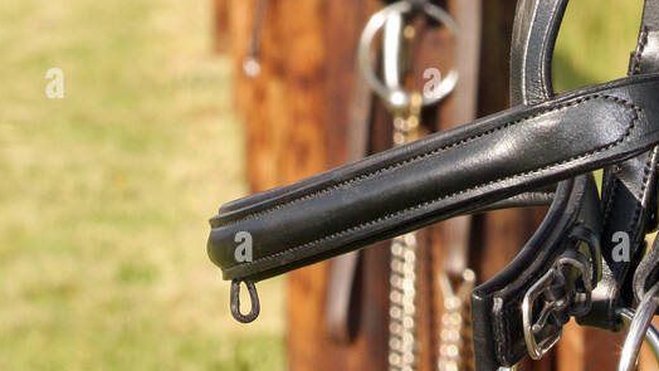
- Could you estimate how far the buckle at pixel x=560, y=296 is from the camera (cm)?
- 100.5 cm.
- I'm curious how long the buckle at pixel x=560, y=296 is. Measure in cm.
- 5.2 cm.
